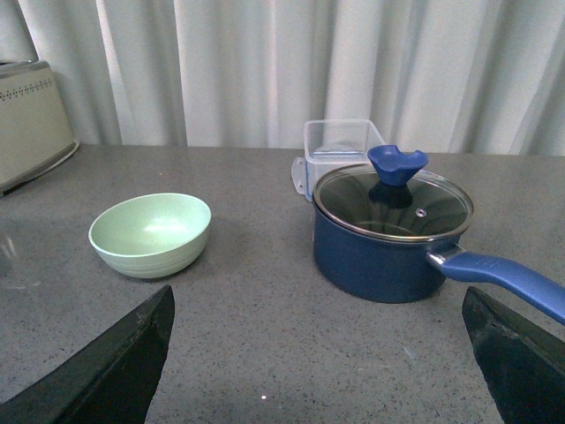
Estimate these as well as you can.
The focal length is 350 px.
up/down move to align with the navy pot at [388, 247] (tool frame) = Down by 12.0 centimeters
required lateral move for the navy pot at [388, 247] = Right
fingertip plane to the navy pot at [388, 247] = 19.3 centimeters
